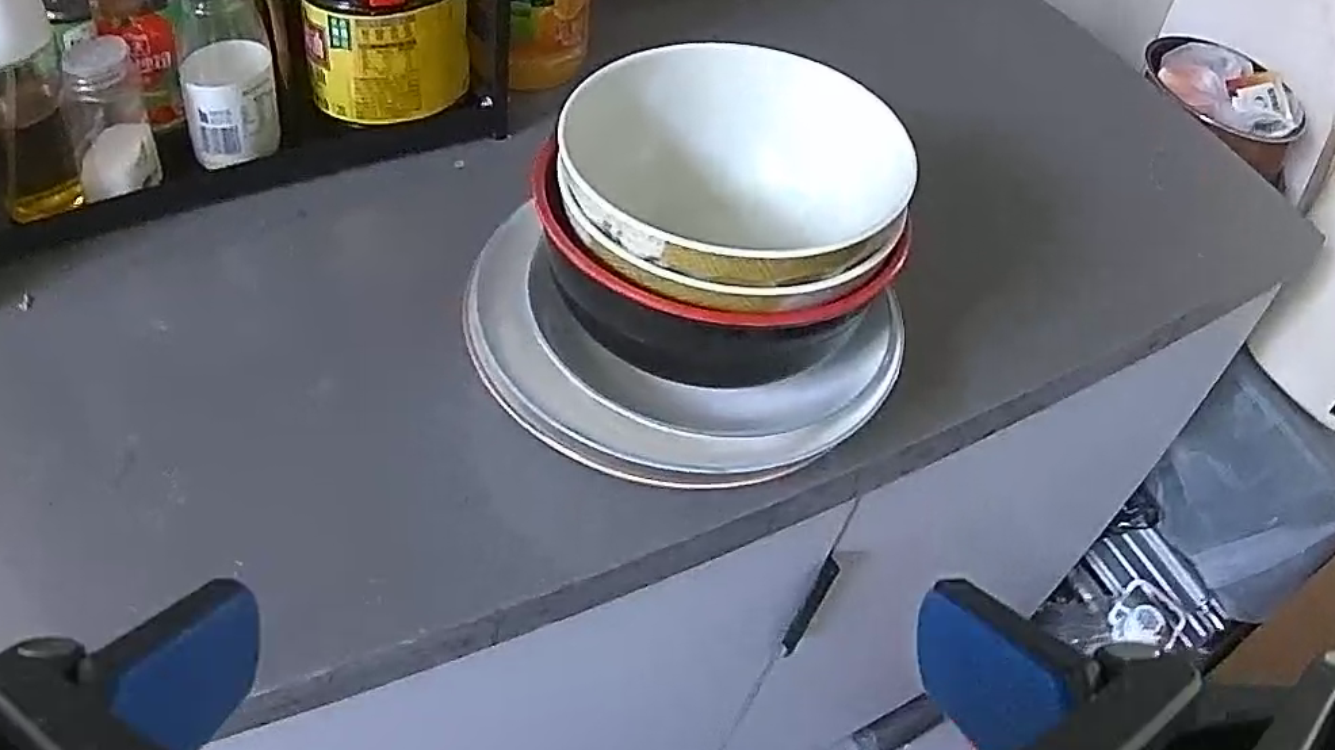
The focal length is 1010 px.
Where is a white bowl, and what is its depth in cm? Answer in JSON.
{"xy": [726, 163], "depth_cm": 48.7}
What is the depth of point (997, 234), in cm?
60.6
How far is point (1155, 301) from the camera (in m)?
0.579
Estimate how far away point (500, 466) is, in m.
0.457
